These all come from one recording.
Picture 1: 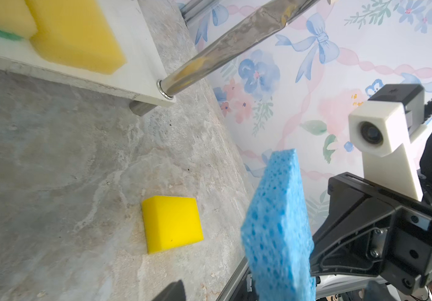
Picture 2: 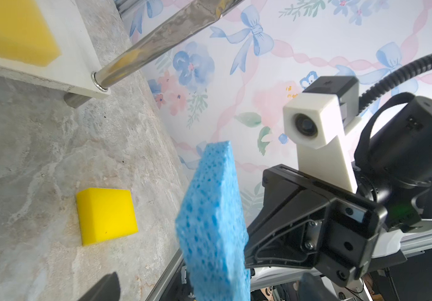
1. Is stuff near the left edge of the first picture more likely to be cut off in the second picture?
yes
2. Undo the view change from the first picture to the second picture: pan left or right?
left
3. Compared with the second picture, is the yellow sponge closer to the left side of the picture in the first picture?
no
